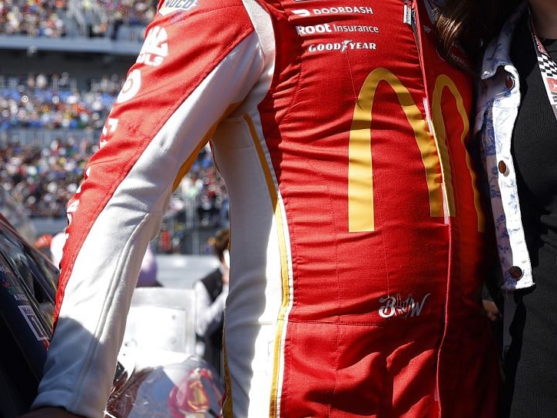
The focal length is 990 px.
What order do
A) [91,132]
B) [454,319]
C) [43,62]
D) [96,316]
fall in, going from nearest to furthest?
1. [96,316]
2. [454,319]
3. [91,132]
4. [43,62]

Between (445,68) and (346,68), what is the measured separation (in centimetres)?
27

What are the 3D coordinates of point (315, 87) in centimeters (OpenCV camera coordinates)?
(7, -24, 196)

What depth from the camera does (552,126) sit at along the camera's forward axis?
1963mm

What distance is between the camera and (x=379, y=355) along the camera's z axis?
6.25ft

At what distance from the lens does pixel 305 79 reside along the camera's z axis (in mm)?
1958

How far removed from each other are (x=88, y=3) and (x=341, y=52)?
30787mm

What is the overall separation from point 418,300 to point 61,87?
27250 millimetres

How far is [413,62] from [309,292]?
0.52 metres

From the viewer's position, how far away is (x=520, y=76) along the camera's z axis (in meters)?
2.07

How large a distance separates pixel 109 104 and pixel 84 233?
25418mm

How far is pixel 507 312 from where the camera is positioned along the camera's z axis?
82.3 inches

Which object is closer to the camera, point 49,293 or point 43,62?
point 49,293

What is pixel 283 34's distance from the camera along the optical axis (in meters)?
1.96

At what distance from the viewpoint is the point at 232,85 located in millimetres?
1907

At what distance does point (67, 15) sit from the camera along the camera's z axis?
30.5 metres

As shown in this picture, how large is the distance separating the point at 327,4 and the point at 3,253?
0.83m

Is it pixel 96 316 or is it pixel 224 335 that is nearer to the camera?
pixel 96 316

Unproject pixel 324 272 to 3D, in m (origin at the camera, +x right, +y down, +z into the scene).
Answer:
(0.08, 0.12, 1.92)

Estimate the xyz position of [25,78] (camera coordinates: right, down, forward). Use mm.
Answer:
(-7631, -3922, 29200)

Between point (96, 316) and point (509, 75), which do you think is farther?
point (509, 75)

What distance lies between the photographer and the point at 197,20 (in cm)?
189

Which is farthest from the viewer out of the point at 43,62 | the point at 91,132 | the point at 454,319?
the point at 43,62
